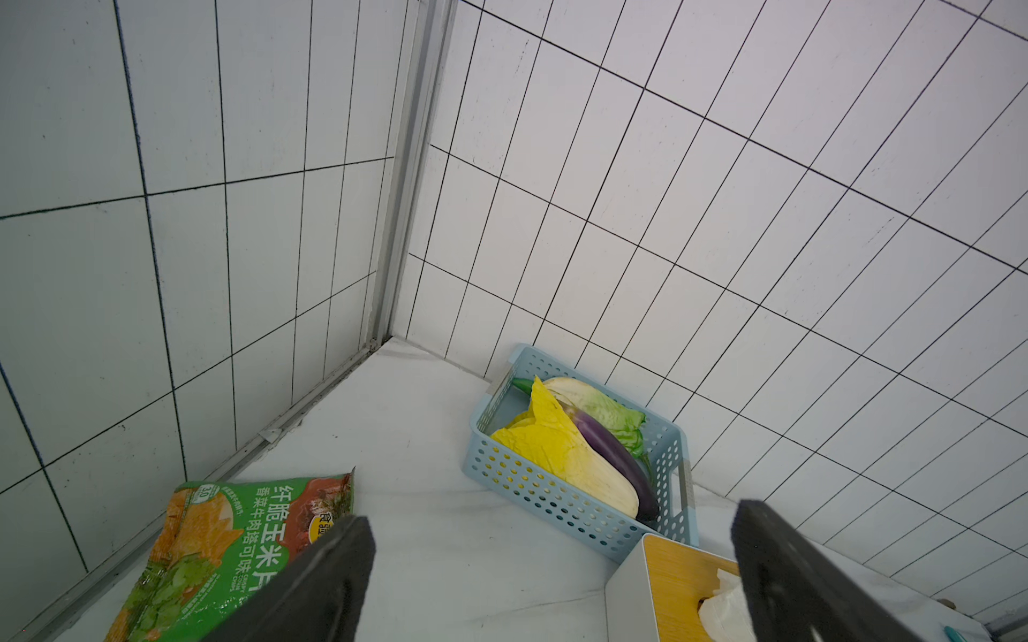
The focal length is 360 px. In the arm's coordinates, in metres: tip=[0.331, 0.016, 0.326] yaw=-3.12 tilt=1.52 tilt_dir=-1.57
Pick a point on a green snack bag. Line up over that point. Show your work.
Green snack bag: pixel (237, 531)
Where the gripper would land: below the picture
Offset right in the picture ≈ -0.149 m
Offset up in the picture ≈ 0.121 m
Picture right, in the arm's axes = (cos(yaw), sin(yaw)) = (cos(-3.12), sin(-3.12)) = (-1.000, -0.022)
Picture up, in the arm's axes = (-sin(yaw), cos(yaw)) = (0.022, -1.000)
Move = offset right × picture right + offset up × picture up = -0.149 × (-1.000, -0.022) + 0.121 × (0.022, -1.000) = (0.152, -0.118) m
New position = tip + move = (0.331, 0.016) + (0.152, -0.118) = (0.483, -0.102) m
Distance to move = √(0.152² + (-0.118)²) = 0.192 m
Lined up already (within 0.02 m)? 0.192 ≥ 0.02, so no
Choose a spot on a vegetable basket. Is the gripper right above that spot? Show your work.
Vegetable basket: pixel (601, 527)
Where the gripper would land: below the picture
Offset right in the picture ≈ 0.197 m
Offset up in the picture ≈ 0.195 m
Picture right, in the arm's axes = (cos(yaw), sin(yaw)) = (cos(-3.12), sin(-3.12)) = (-1.000, -0.022)
Picture up, in the arm's axes = (-sin(yaw), cos(yaw)) = (0.022, -1.000)
Move = offset right × picture right + offset up × picture up = 0.197 × (-1.000, -0.022) + 0.195 × (0.022, -1.000) = (-0.193, -0.199) m
New position = tip + move = (0.331, 0.016) + (-0.193, -0.199) = (0.138, -0.183) m
Distance to move = √((-0.193)² + (-0.199)²) = 0.277 m
Lined up (within 0.02 m)? 0.277 ≥ 0.02, so no
